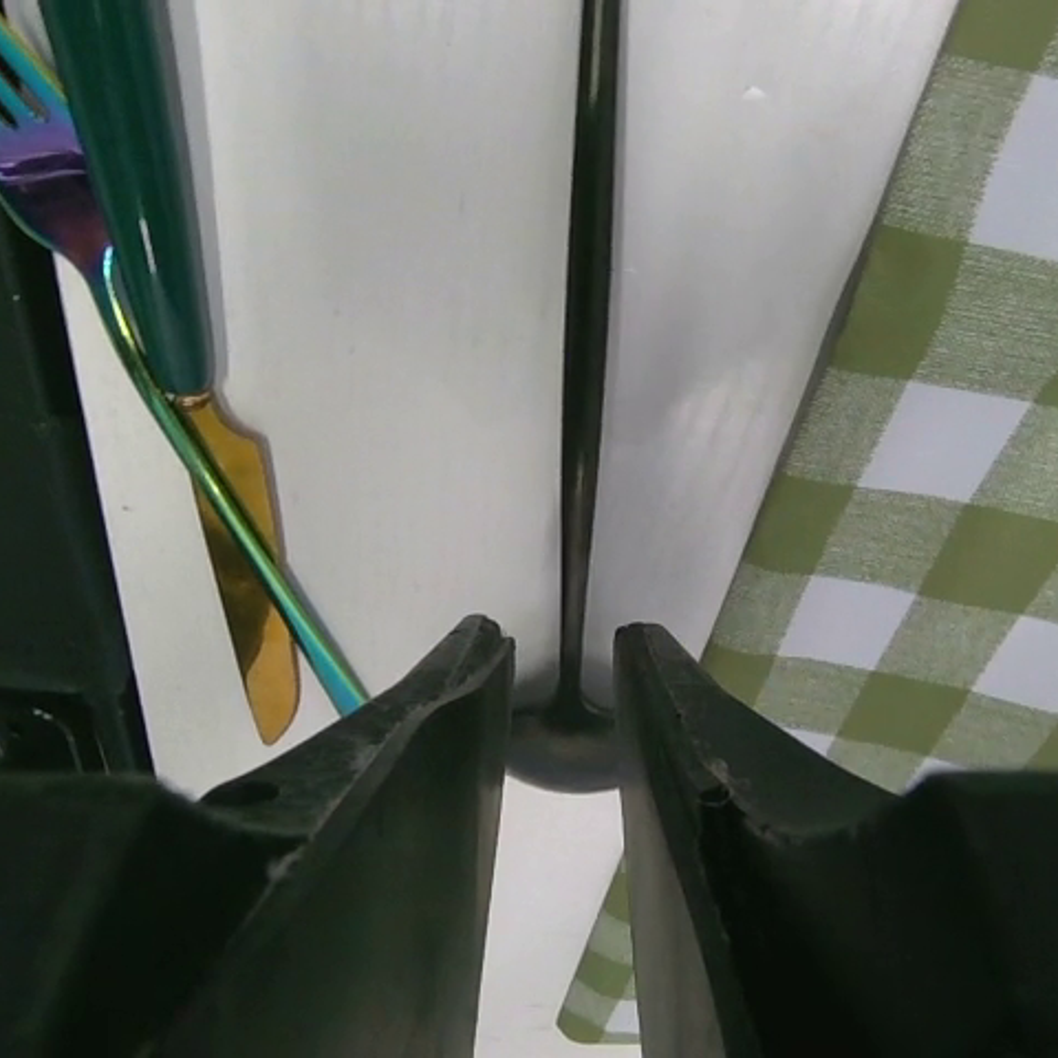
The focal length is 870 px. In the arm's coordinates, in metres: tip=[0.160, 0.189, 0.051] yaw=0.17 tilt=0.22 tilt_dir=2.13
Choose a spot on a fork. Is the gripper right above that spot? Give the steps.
Fork: at (14, 126)
Going straight down, the gripper lands at: (576, 512)
Offset right in the image ≈ -0.093 m
Offset up in the image ≈ 0.071 m
Image right, in the arm's axes = (cos(yaw), sin(yaw)) = (cos(0.17), sin(0.17)) = (0.986, 0.169)
Image up, in the arm's axes = (-sin(yaw), cos(yaw)) = (-0.169, 0.986)
Move = offset right × image right + offset up × image up = -0.093 × (0.986, 0.169) + 0.071 × (-0.169, 0.986) = (-0.104, 0.054) m
New position = tip + move = (0.160, 0.189) + (-0.104, 0.054) = (0.056, 0.243) m
Distance to move = √((-0.104)² + 0.054²) = 0.117 m
Lined up (within 0.02 m)? 0.117 ≥ 0.02, so no
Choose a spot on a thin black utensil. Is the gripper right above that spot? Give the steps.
Thin black utensil: at (563, 732)
Going straight down, the gripper lands at: (576, 512)
Offset right in the image ≈ -0.002 m
Offset up in the image ≈ -0.059 m
Image right, in the arm's axes = (cos(yaw), sin(yaw)) = (cos(0.17), sin(0.17)) = (0.986, 0.169)
Image up, in the arm's axes = (-sin(yaw), cos(yaw)) = (-0.169, 0.986)
Move = offset right × image right + offset up × image up = -0.002 × (0.986, 0.169) + (-0.059) × (-0.169, 0.986) = (0.008, -0.059) m
New position = tip + move = (0.160, 0.189) + (0.008, -0.059) = (0.168, 0.130) m
Distance to move = √(0.008² + (-0.059)²) = 0.060 m
Lined up (within 0.02 m)? 0.060 ≥ 0.02, so no
